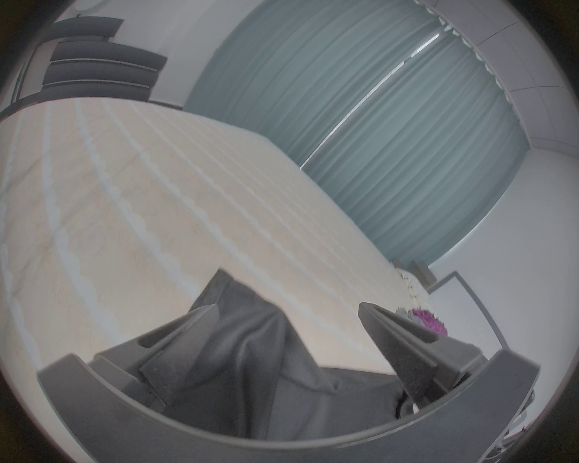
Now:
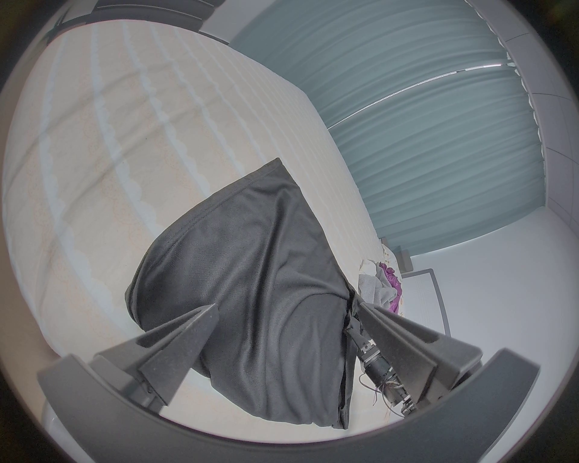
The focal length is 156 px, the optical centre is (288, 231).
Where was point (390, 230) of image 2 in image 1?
[399, 249]
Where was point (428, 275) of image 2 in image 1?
[455, 280]
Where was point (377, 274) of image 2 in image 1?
hidden
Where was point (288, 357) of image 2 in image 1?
out of view
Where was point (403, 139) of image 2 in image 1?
[381, 151]
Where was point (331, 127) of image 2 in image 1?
[304, 164]
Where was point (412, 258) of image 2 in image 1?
[431, 267]
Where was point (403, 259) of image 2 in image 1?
[422, 273]
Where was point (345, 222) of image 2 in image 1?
[360, 287]
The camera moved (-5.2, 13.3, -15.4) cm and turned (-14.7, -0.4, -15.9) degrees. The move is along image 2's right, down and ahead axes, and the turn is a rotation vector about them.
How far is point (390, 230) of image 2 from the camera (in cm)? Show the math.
Same point in image 1: (399, 249)
Lens distortion: too large to triangulate
Depth ≈ 157.4 cm
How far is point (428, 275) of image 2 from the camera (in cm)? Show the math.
Same point in image 1: (455, 280)
Lens distortion: too large to triangulate
Depth ≈ 120.8 cm
